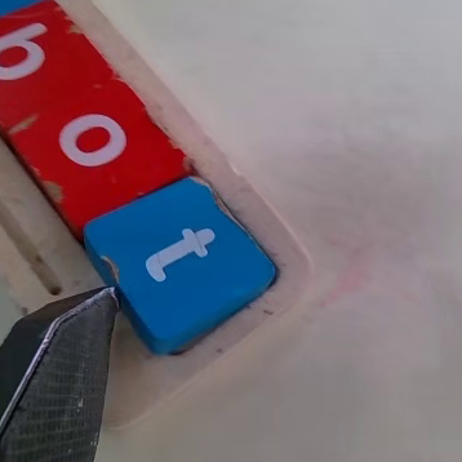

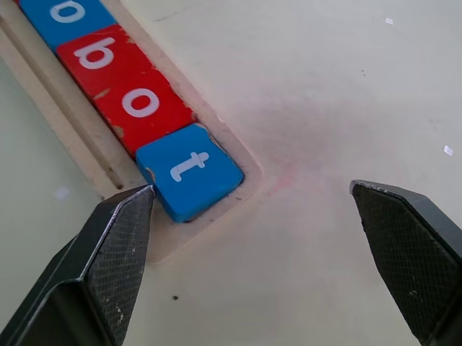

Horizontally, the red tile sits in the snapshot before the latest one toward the left.
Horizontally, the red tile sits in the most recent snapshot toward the left.
